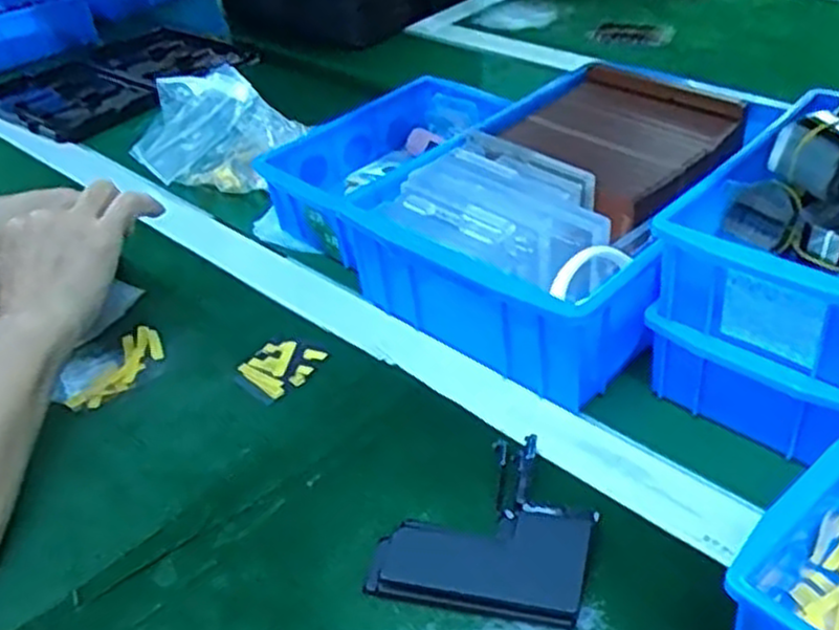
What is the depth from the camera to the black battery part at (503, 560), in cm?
41.8
